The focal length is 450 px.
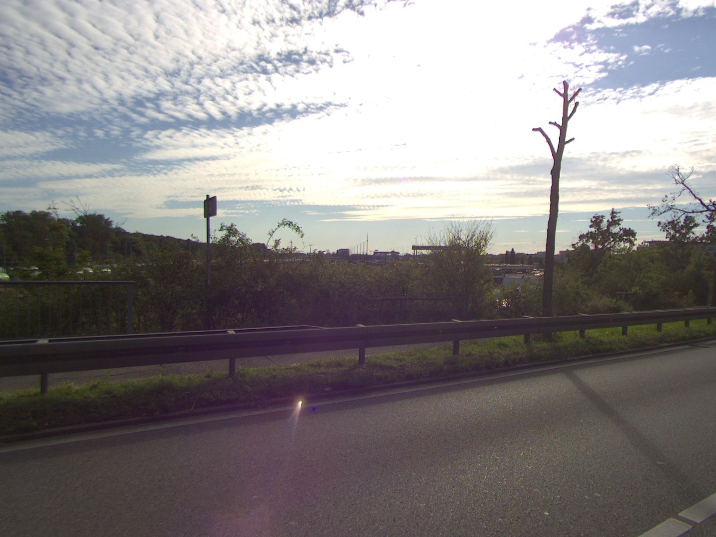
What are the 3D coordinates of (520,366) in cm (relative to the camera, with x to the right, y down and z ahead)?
(277, 160, 762)

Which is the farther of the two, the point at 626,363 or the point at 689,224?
the point at 689,224

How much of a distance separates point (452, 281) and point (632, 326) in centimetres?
509

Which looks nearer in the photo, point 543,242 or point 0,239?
point 543,242

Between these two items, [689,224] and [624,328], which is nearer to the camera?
[624,328]

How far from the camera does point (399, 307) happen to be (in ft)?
38.6

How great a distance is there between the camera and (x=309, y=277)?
9915mm

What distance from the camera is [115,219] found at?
13.5 metres

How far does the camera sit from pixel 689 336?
11.9 m

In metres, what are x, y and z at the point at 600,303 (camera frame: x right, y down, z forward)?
(9.79, 1.35, 18.07)

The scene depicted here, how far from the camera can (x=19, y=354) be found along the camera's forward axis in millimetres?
4529

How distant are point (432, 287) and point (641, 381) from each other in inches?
238

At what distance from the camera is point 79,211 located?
40.5 feet

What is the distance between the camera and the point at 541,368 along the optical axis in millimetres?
7546

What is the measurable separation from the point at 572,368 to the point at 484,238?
263 inches

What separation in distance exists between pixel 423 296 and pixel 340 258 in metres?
2.41

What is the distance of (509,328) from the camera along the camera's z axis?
8.27m

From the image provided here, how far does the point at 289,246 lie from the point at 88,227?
6038 mm

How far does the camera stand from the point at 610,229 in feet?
113

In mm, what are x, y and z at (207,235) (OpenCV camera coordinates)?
(-3004, -628, 9122)

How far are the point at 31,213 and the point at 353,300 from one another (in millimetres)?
7938

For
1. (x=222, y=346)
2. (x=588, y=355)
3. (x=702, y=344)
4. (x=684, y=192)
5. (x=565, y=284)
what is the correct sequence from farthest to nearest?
1. (x=684, y=192)
2. (x=565, y=284)
3. (x=702, y=344)
4. (x=588, y=355)
5. (x=222, y=346)

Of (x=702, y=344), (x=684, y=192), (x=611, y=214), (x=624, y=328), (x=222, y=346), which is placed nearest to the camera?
(x=222, y=346)
